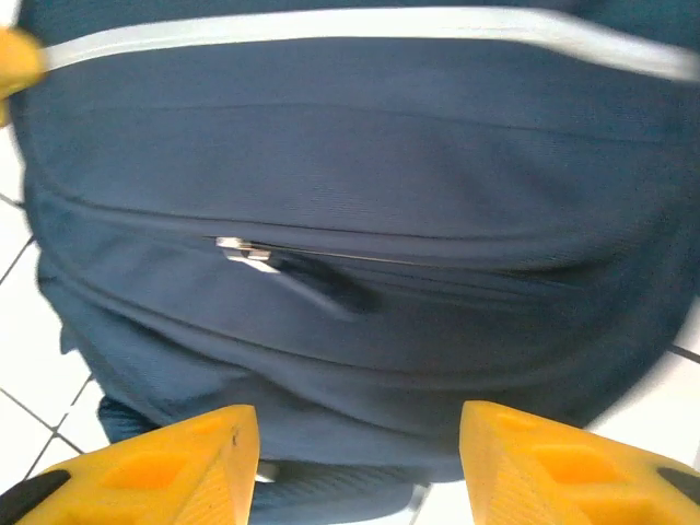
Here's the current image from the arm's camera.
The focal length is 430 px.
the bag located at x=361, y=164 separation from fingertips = 7.1 centimeters
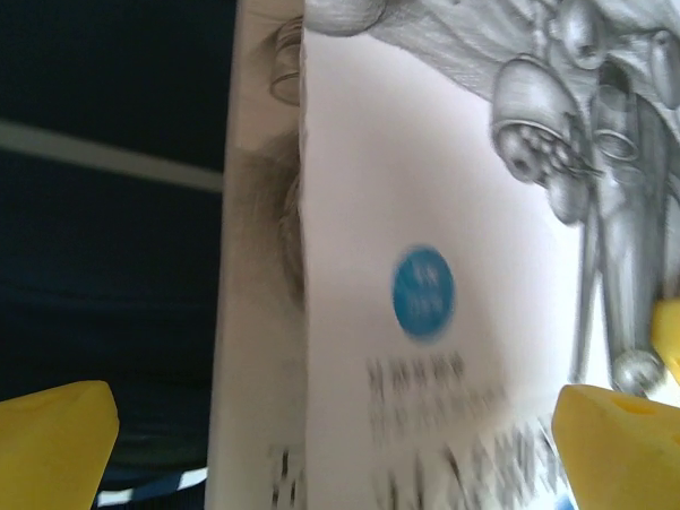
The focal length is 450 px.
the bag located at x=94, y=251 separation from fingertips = 12.5 centimeters
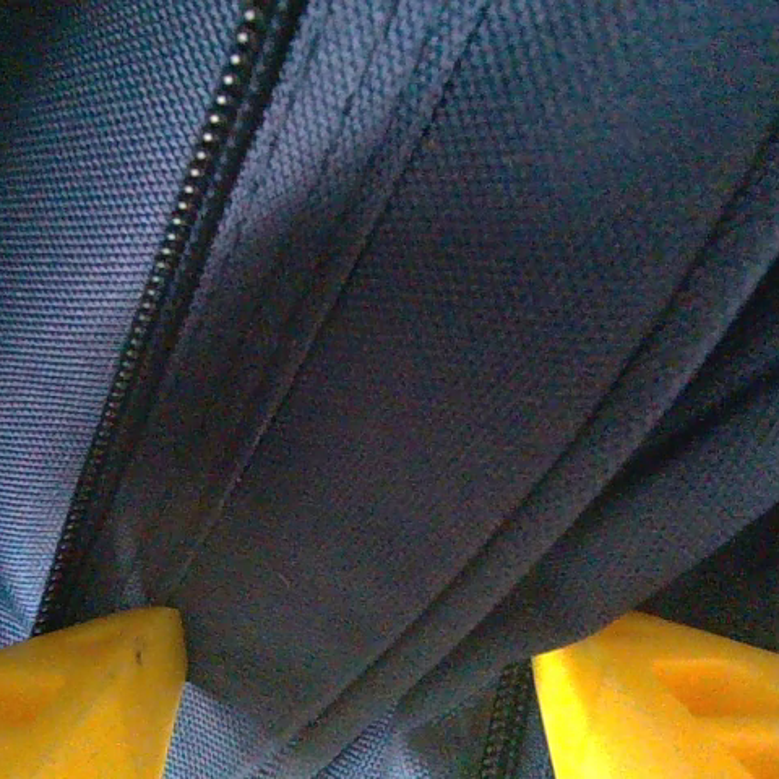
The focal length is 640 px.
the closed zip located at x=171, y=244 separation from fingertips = 5.9 centimeters
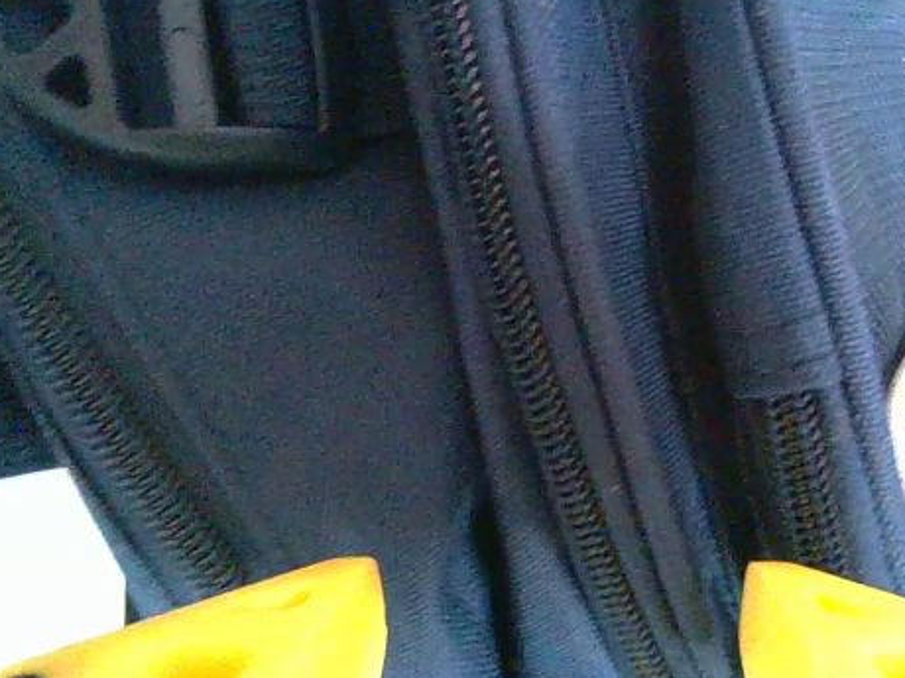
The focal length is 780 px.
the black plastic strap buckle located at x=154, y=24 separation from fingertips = 8.6 centimeters
